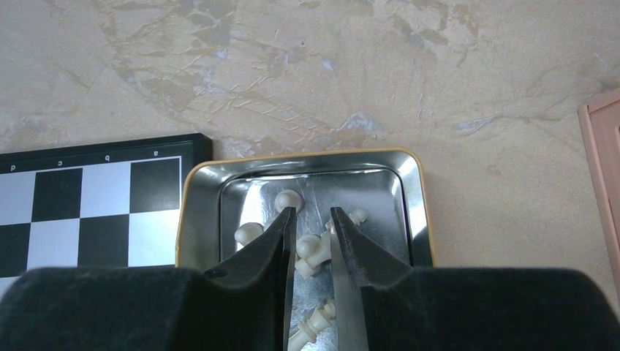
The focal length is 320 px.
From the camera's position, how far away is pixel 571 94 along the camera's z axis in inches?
7.79

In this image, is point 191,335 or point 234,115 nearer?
point 191,335

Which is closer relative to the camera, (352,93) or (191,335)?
(191,335)

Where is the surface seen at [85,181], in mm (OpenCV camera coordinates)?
(-143, 1, 194)

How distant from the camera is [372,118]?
0.205 m

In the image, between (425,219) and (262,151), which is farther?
(262,151)

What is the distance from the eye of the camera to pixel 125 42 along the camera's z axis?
230mm

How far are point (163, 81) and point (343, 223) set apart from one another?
179mm

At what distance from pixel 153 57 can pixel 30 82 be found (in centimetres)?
9.4

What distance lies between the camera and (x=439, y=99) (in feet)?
0.668

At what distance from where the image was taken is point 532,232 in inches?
7.28

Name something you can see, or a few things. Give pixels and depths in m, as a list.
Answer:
- gold-rimmed tray [191, 191]: 0.155 m
- board [88, 212]: 0.190 m

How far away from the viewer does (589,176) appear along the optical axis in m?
0.188

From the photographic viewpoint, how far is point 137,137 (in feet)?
0.706

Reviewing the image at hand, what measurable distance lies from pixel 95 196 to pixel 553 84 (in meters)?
0.295

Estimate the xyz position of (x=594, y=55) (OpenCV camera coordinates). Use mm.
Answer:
(179, -80, 201)

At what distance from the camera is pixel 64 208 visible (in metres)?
0.192

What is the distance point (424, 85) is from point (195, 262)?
0.572ft
